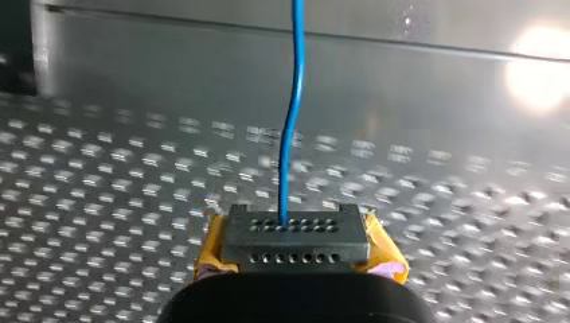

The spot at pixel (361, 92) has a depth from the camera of 21.1 centimeters.
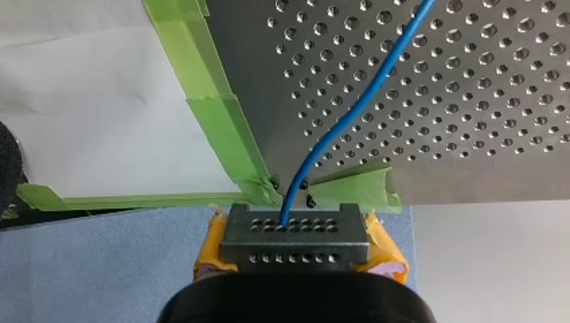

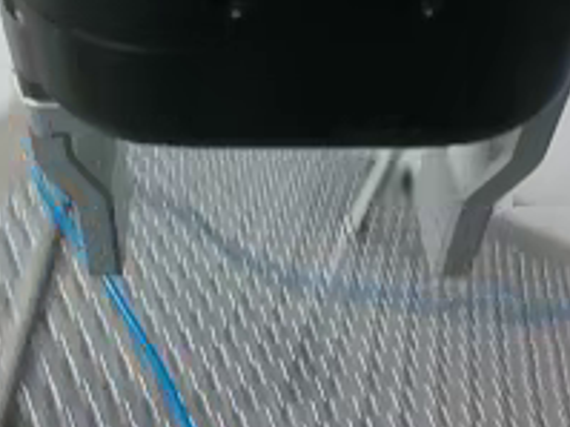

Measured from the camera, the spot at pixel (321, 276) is 55.2 centimeters away.
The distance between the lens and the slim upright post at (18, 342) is 31.8 centimeters.
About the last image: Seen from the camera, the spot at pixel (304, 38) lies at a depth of 8.4 centimeters.
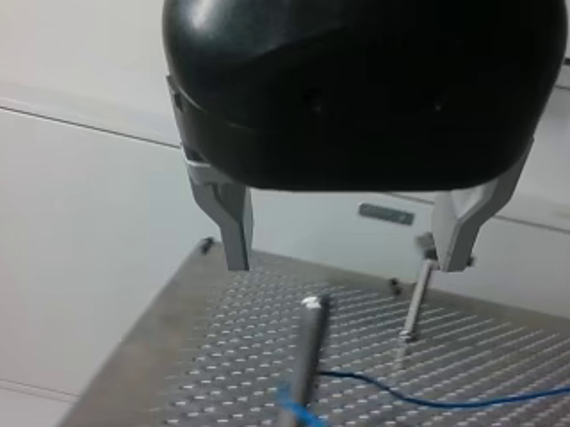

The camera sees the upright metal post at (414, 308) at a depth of 53.7 centimeters.
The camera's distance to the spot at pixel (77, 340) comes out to 129.7 centimeters.
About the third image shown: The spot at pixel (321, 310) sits 51.9 centimeters from the camera.
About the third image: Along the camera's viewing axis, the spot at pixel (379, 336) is 52.0 centimeters out.
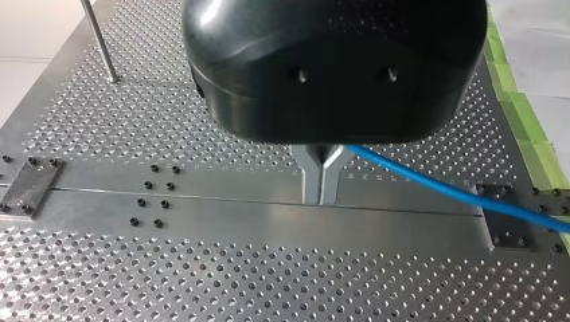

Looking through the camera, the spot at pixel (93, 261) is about 48.3 centimeters away.
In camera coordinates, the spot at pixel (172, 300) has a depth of 45.4 centimeters.
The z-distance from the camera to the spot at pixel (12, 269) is 47.4 centimeters.
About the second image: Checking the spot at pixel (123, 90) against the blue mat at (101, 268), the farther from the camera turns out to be the blue mat at (101, 268).
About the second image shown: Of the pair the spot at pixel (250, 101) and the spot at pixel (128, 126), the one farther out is the spot at pixel (128, 126).
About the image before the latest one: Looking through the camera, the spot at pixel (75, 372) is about 132.0 centimeters away.
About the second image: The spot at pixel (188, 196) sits 45.2 centimeters from the camera.
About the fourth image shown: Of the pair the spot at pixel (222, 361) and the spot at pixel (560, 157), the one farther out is the spot at pixel (560, 157).
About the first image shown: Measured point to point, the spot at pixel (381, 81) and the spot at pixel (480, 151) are 6.3 centimeters apart.
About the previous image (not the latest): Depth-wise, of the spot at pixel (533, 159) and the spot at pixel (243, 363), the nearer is the spot at pixel (243, 363).
